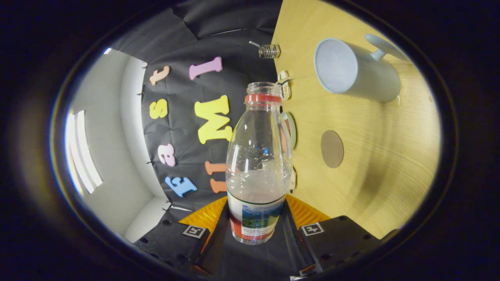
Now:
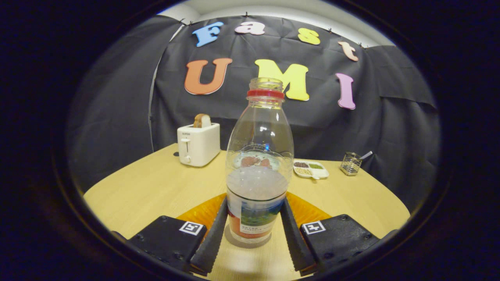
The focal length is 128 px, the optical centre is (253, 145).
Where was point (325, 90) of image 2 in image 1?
hidden
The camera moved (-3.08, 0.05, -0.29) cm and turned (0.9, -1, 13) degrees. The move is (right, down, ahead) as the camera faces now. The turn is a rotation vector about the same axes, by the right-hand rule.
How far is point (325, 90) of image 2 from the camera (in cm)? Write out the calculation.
Match in image 1: hidden, so can't triangulate
Depth ~ 66.5 cm
